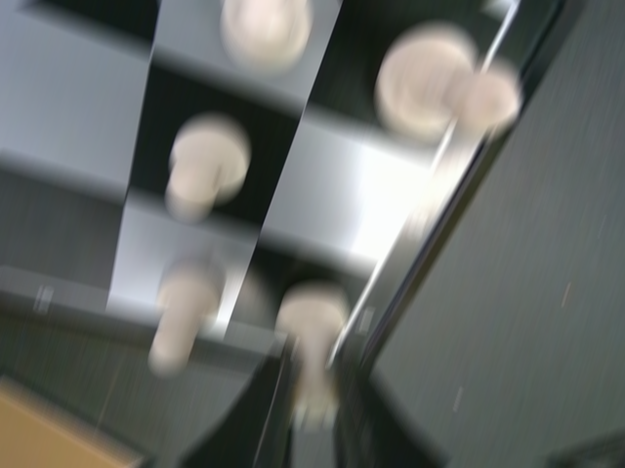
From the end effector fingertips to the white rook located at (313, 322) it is 1.2 cm.
